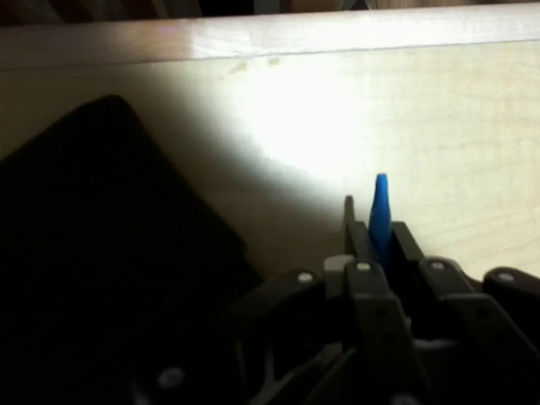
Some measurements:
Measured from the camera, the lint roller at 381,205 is 6.4 inches away.
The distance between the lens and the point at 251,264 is 7.8 inches.
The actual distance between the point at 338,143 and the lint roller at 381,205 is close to 1.9 inches.
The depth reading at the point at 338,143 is 7.9 inches.
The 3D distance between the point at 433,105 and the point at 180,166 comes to 5.1 inches.
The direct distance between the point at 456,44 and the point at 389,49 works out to 1.4 inches.
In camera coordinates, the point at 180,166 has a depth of 7.7 inches.
